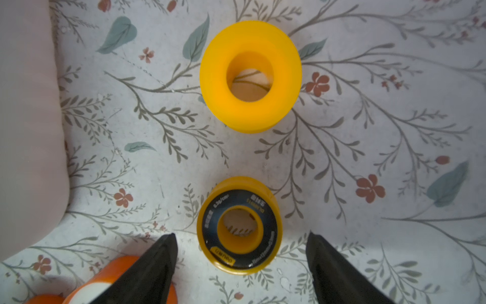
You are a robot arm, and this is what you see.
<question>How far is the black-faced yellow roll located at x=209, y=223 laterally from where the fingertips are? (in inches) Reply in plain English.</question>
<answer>The horizontal offset in the image from the tool tip to the black-faced yellow roll located at x=209, y=223 is 0.8 in left.</answer>
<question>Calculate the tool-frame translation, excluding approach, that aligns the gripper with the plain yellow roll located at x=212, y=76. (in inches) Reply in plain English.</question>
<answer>The sideways and vertical offset from the gripper's axis to the plain yellow roll located at x=212, y=76 is 0.7 in left and 3.1 in up.</answer>
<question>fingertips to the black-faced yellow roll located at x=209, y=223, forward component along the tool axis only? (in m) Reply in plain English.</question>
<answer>The fingertips would draw even with the black-faced yellow roll located at x=209, y=223 after a forward move of 0.013 m.</answer>
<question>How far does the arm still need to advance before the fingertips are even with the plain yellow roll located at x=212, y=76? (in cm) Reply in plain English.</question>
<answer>Along the tool axis, the plain yellow roll located at x=212, y=76 sits beyond the tool tip by 4.2 cm.</answer>
